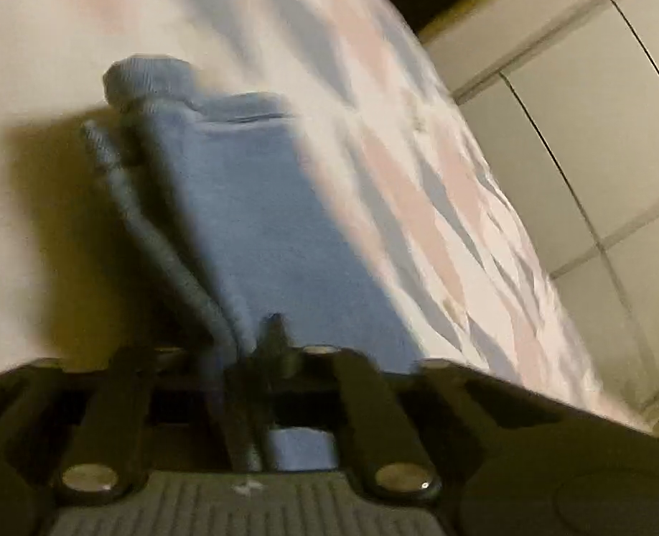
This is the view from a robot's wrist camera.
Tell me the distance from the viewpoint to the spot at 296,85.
I'd say 38.1 centimetres.
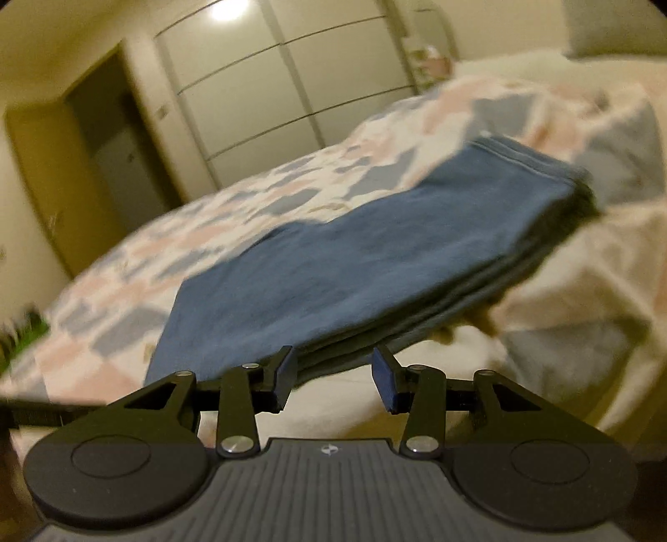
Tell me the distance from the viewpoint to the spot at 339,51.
I'd say 184.4 centimetres.
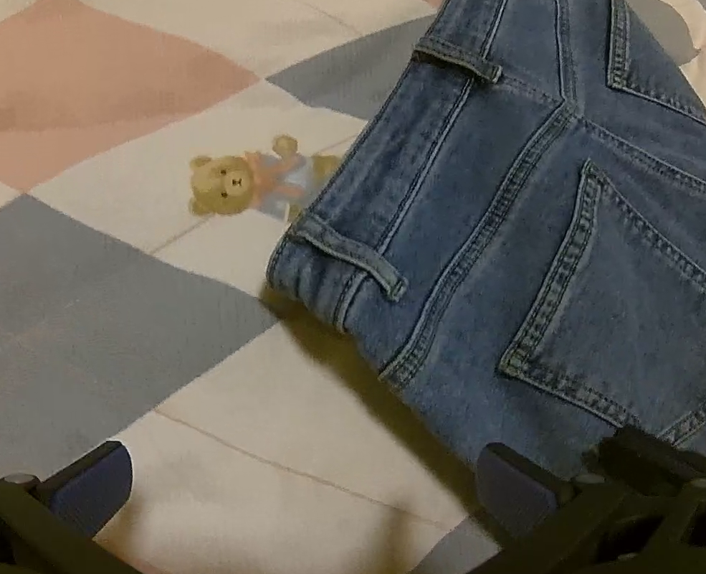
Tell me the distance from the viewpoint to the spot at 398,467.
I'd say 21.7 centimetres.
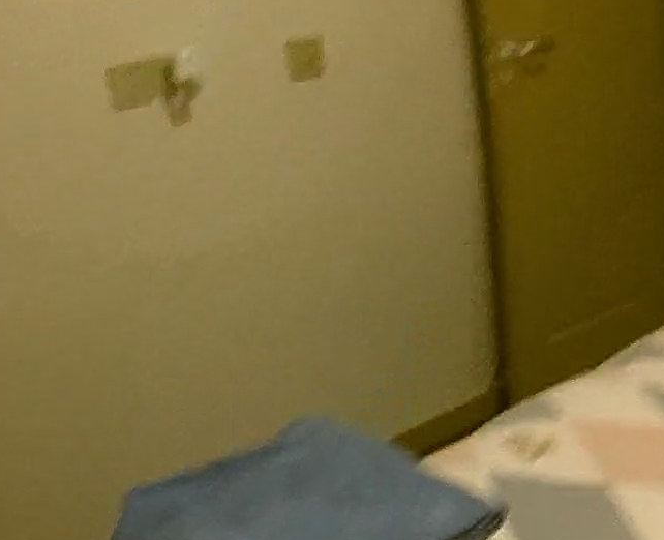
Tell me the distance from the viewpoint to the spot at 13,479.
I'd say 142.0 centimetres.
